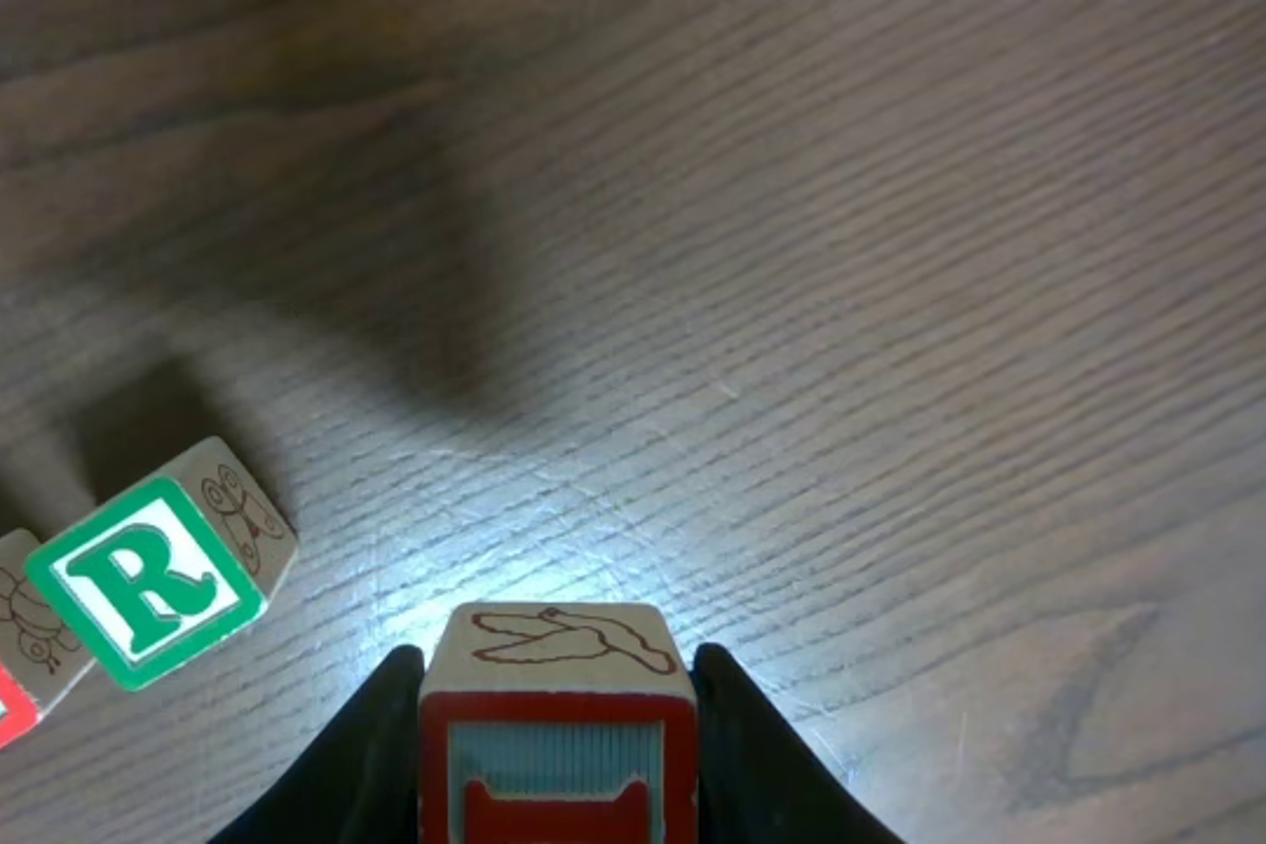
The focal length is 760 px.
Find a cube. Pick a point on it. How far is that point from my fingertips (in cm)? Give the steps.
Where the fingertips would meet: at (535, 692), depth ≈ 9.5 cm
Cube: at (561, 704), depth ≈ 7.4 cm
Ahead = object depth - fingertip depth = 7.4 - 9.5 = -2.1 cm
Right of the fingertips ≈ 0.3 cm
Down from the fingertips ≈ -0.6 cm
Straight-line distance = √(ahead² + right² + down²) = √((-2.1)² + 0.3² + (-0.6)²) = 2.2 cm
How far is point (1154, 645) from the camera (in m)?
0.193
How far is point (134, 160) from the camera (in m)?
0.142
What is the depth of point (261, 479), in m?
0.157
